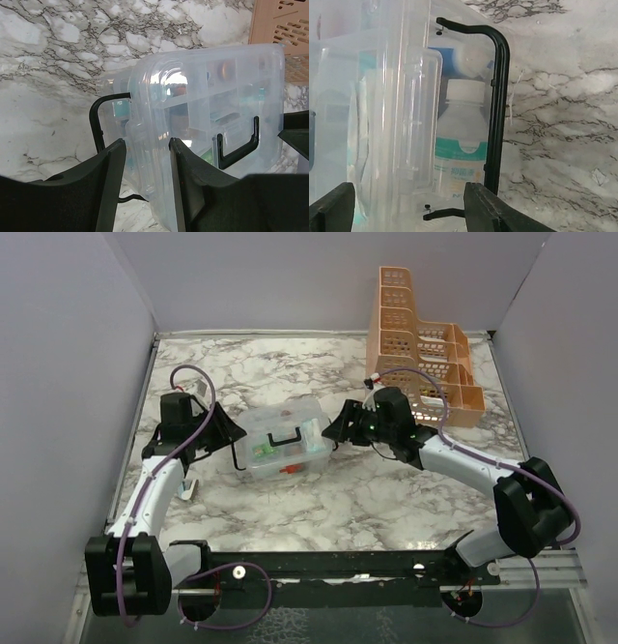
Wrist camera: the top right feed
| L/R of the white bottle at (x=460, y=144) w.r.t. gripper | right |
